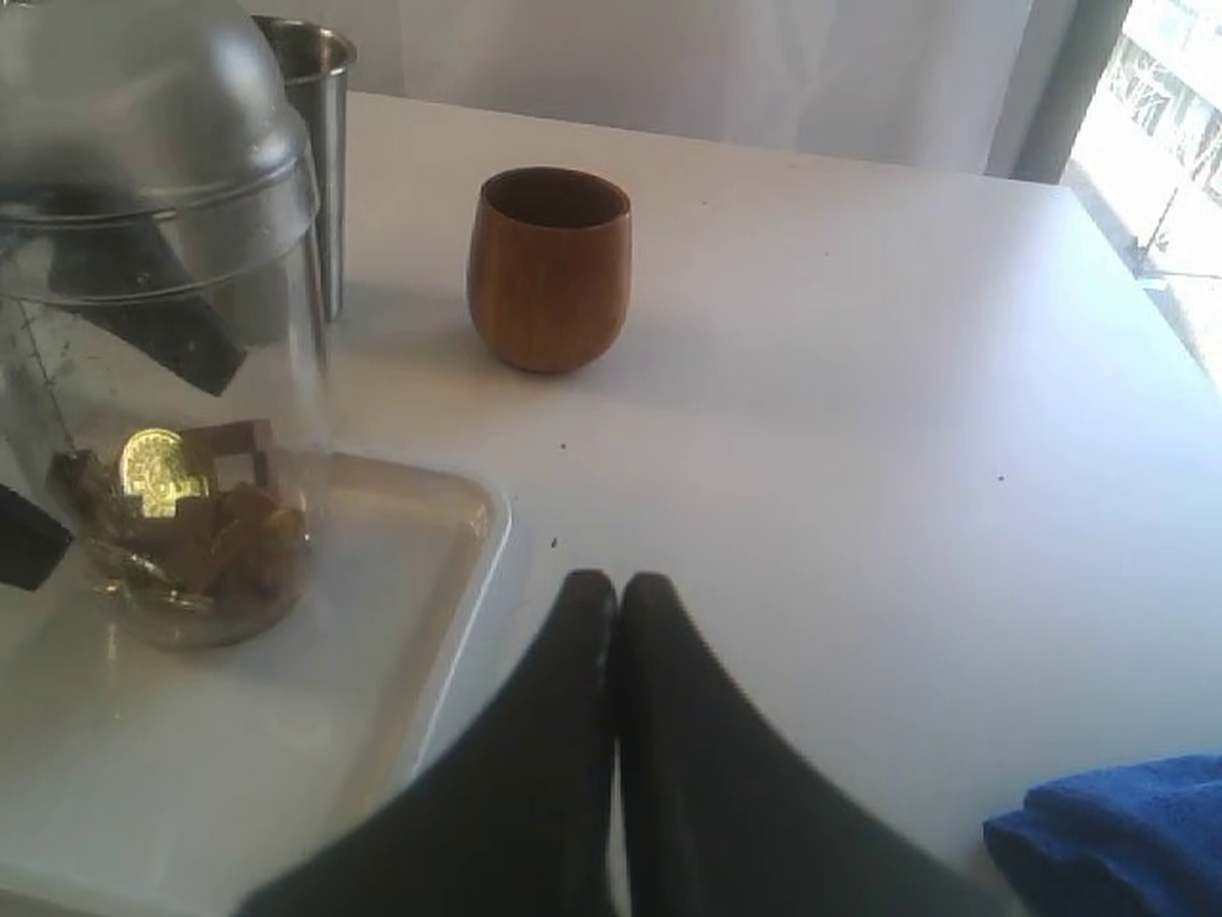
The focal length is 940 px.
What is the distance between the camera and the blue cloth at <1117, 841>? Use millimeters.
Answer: Around 240 millimeters.
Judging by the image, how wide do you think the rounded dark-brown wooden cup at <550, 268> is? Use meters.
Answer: Around 0.072 meters.
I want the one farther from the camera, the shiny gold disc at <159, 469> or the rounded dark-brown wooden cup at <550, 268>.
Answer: The rounded dark-brown wooden cup.
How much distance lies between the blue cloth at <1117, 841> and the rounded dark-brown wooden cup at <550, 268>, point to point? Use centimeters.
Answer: Around 27.6 centimeters.
